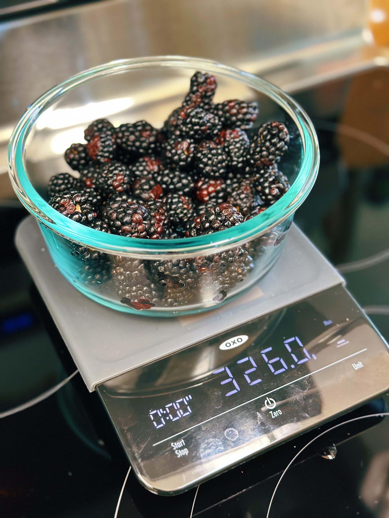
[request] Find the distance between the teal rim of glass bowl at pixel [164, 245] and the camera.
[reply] It's about 14.1 in away.
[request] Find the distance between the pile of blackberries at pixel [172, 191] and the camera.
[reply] It's about 17.2 in away.
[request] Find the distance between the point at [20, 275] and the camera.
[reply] It's about 19.0 in away.
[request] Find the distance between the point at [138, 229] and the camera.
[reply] It's about 15.1 in away.
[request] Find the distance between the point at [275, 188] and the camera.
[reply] It's about 16.3 in away.
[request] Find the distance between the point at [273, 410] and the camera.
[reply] It's about 15.1 in away.
